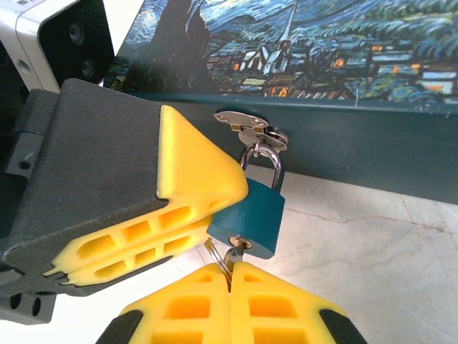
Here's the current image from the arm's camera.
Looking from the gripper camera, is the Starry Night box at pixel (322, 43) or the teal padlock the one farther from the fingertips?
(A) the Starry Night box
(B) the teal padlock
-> A
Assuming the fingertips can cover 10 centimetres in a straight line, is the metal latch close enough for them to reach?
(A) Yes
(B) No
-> A
